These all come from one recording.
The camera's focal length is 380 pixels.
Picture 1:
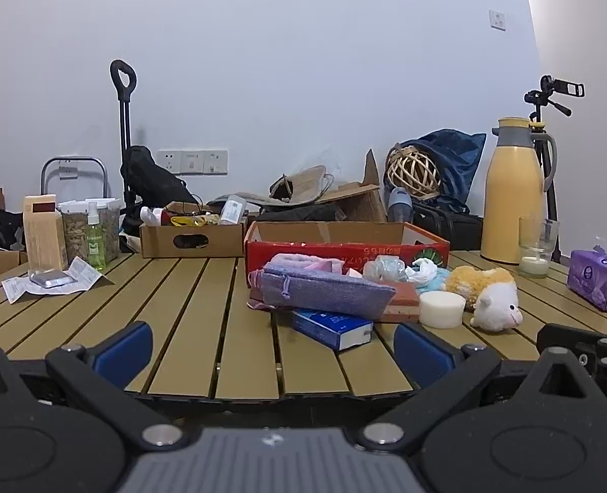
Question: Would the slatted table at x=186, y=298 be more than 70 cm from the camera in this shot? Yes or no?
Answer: no

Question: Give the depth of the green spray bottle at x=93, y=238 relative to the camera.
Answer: That's 63.1 cm.

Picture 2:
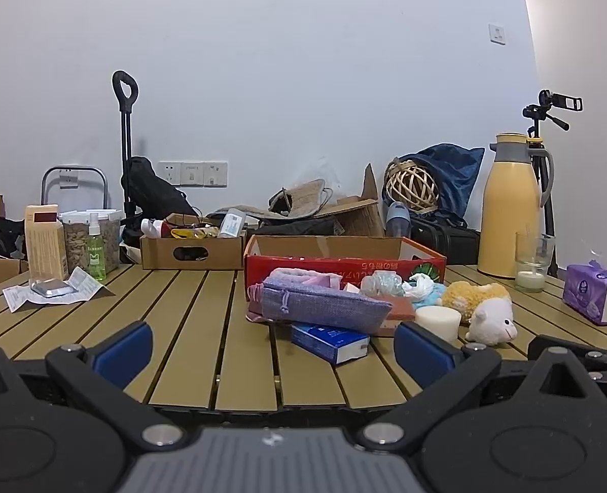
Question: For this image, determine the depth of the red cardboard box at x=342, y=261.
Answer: Maybe 57.8 cm.

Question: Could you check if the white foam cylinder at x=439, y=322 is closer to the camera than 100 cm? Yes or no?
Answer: yes

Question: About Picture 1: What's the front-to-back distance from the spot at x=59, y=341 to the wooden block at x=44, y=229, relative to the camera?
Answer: by 22.7 cm

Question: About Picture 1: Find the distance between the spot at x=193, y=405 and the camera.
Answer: The camera is 28.5 cm from the spot at x=193, y=405.

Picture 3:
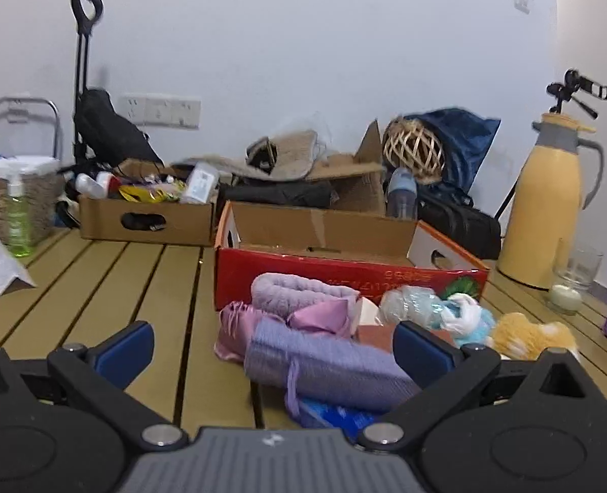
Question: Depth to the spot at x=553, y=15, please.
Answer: That's 114.3 cm.

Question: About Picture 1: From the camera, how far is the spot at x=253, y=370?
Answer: Its depth is about 34.0 cm.

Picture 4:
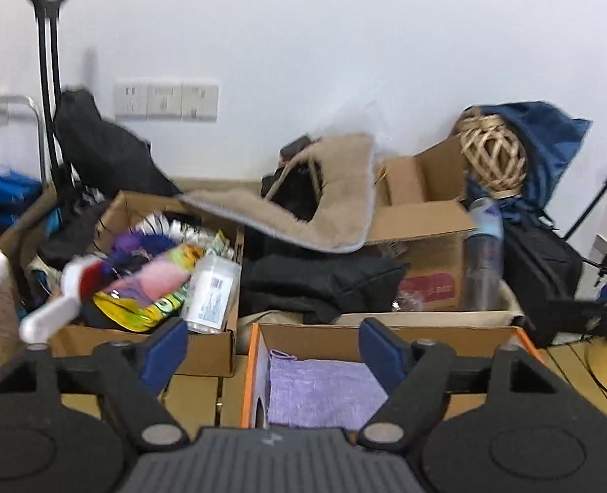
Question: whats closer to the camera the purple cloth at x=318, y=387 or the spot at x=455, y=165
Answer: I'd say the purple cloth at x=318, y=387.

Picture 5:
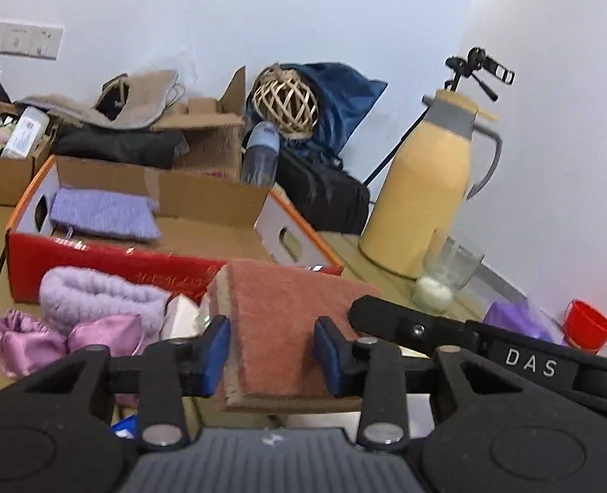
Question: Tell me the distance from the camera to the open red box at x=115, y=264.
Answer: The open red box at x=115, y=264 sits about 28.3 cm away.

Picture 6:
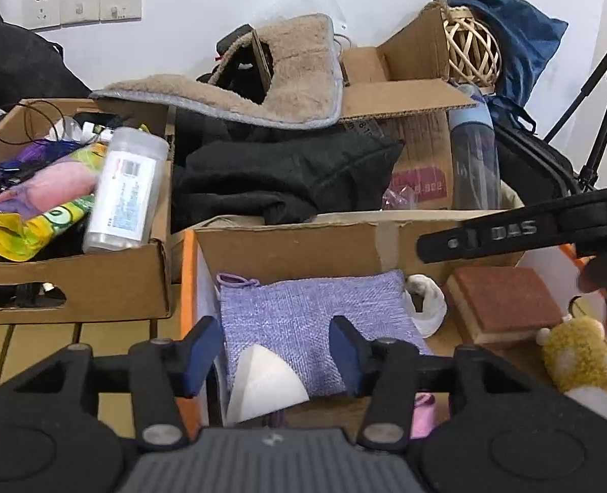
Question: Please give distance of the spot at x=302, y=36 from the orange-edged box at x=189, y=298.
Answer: They're about 44.0 cm apart.

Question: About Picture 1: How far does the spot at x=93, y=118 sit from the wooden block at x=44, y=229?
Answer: It's about 83.2 cm.

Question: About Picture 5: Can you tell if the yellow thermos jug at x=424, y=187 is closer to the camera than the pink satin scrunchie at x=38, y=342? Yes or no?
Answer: no

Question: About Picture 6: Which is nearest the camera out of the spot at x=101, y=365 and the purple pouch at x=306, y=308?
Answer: The spot at x=101, y=365, by the look of it.

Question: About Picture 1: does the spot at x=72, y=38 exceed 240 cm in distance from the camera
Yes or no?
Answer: no

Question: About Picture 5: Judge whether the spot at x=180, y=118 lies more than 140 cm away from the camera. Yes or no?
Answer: no

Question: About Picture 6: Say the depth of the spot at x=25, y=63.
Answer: About 40.0 cm from the camera.

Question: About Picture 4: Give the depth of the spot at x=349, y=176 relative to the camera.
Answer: I'd estimate 61.9 cm.

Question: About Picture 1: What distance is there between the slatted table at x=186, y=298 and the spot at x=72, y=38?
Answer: It comes to 129.8 cm.

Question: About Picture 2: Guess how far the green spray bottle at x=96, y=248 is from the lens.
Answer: Roughly 64.2 cm.

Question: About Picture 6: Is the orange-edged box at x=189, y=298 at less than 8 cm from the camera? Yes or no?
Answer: no

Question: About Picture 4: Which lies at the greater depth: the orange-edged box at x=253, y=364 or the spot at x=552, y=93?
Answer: The spot at x=552, y=93 is more distant.

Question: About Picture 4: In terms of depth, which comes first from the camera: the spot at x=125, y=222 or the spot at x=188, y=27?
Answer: The spot at x=125, y=222 is closest.

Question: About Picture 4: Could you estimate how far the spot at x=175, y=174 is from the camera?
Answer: 89.0 cm, roughly.

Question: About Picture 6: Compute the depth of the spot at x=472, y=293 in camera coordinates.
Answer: Its depth is about 28.2 cm.

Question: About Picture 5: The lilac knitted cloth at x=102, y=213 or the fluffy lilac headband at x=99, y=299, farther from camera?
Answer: The lilac knitted cloth.

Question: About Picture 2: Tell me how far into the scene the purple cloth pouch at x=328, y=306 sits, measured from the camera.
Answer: 39.7 cm, roughly.

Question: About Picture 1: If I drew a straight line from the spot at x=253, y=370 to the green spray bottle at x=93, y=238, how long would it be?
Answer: roughly 47.0 cm

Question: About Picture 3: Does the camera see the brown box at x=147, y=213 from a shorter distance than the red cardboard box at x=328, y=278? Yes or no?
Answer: no

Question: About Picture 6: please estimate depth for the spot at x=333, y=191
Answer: Maybe 33.2 cm.

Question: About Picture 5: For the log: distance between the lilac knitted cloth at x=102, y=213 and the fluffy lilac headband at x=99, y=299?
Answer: ~19.8 cm

